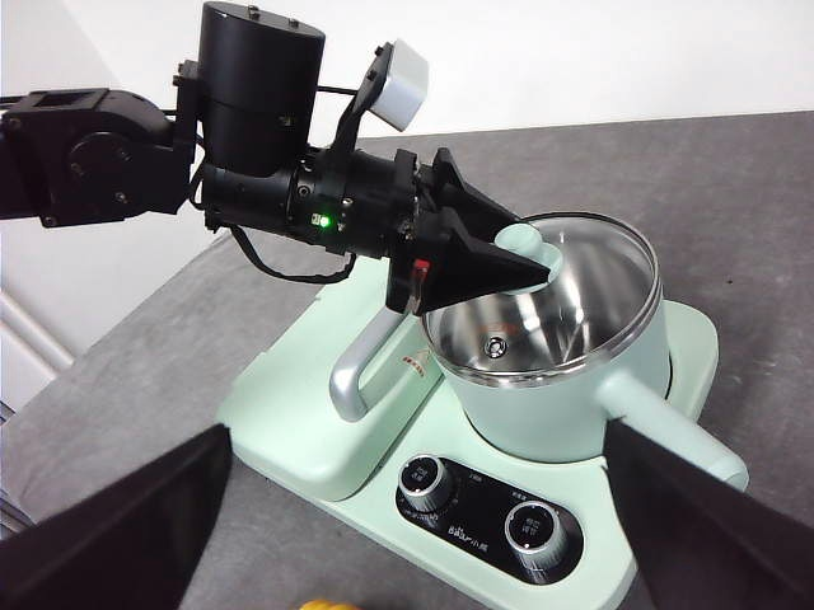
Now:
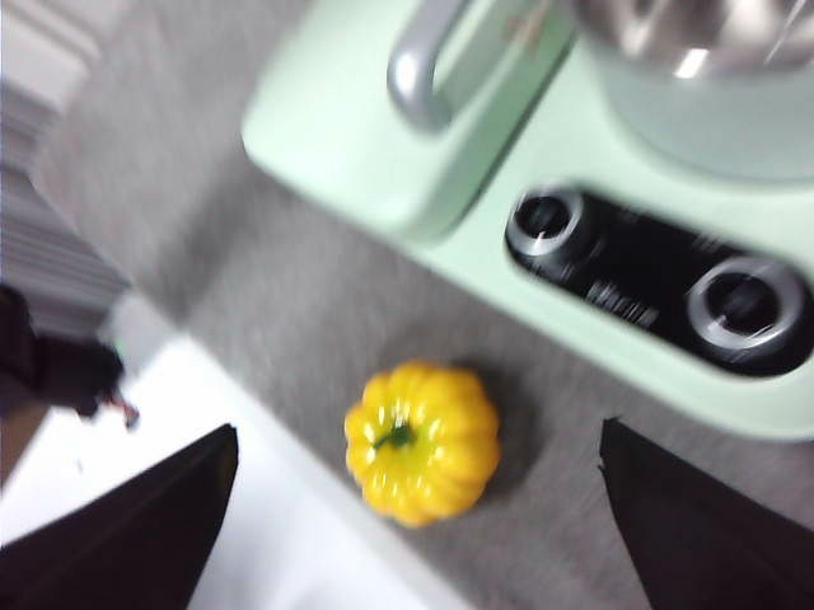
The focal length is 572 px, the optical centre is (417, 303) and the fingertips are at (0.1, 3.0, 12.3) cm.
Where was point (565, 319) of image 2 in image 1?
[431, 551]
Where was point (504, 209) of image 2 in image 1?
[395, 474]
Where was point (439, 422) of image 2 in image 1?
out of view
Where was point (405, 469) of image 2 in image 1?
out of view
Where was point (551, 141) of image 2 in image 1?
[429, 431]
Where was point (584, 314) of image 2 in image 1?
[443, 547]
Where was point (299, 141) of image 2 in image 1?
[262, 422]
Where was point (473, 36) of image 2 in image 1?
[384, 365]
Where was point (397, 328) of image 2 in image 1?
[307, 582]
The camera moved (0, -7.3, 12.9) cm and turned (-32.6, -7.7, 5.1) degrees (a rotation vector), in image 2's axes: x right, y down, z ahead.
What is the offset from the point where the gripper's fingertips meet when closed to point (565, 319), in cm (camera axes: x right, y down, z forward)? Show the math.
In image 1: (431, 551)
Lens distortion: small
Corrected for the turn = (431, 551) rotated by (32.6, 7.7, -5.1) degrees = (513, 206)
Shift in y = 206 - 319 = -113 px
Pixels from centre = 206 - 303 = -97 px
Depth = (focal length * move down - pixels from centre * move ahead) / shift = (572 * (-7.3) - (-97) * 12.9) / (-113) = (-4175.6 - (-1251.3)) / (-113) = -2924.3 / (-113) = 25.9 cm
Right of the camera = (x - centre x) * depth / focal length = (565 - 417) * 25.9 / 572 = 6.7 cm
Down from the camera = (y - centre y) * depth / focal length = (319 - 303) * 25.9 / 572 = 0.7 cm
Offset = (right, down, depth) - fingertips = (6.7, 0.7, 25.9) - (0.1, 3.0, 12.3) = (6.6, -2.3, 13.6) cm
If I closed now, would that point be between the fingertips? no
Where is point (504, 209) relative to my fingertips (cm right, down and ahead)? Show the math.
In image 1: (395, 474)
Lens distortion: small
Corrected for the turn = (395, 474) rotated by (32.6, 7.7, -5.1) degrees = (474, 137)
Shift in y = 137 - 209 = -72 px
Pixels from centre = 137 - 303 = -166 px
Depth = (focal length * move down - pixels from centre * move ahead) / shift = (572 * (-7.3) - (-166) * 12.9) / (-72) = (-4175.6 - (-2141.4)) / (-72) = -2034.2 / (-72) = 28.3 cm
Right of the camera = (x - centre x) * depth / focal length = (504 - 417) * 28.3 / 572 = 4.3 cm
Down from the camera = (y - centre y) * depth / focal length = (209 - 303) * 28.3 / 572 = -4.7 cm
Offset = (right, down, depth) - fingertips = (4.3, -4.7, 28.3) - (0.1, 3.0, 12.3) = (4.2, -7.7, 16.0) cm
If I closed now, would that point be between the fingertips? no
